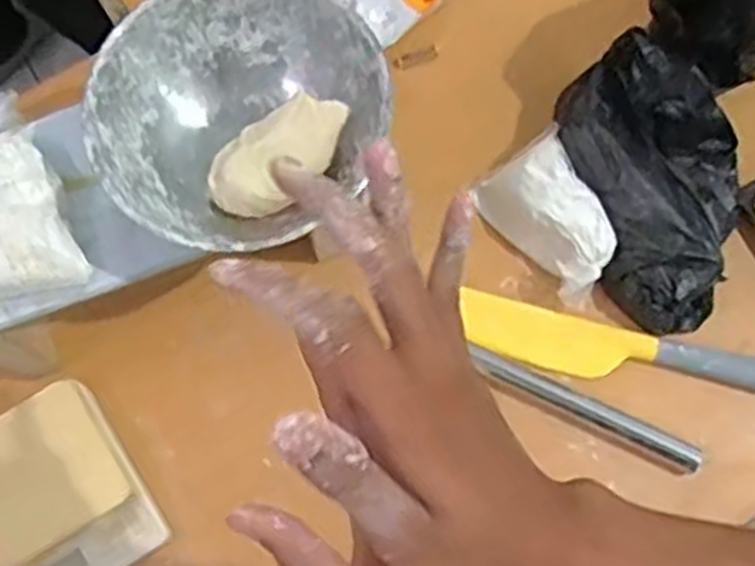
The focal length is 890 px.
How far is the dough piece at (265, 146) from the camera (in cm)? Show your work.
Edges: (222, 211), (336, 100)
Real size ≈ 12.0 cm
Apparent size = √((336 − 222)² + (211 − 100)²) = 159 px
Distance from the camera = focal length × real size ÷ apparent size = 890 × 12.0 ÷ 159 = 67.2 cm
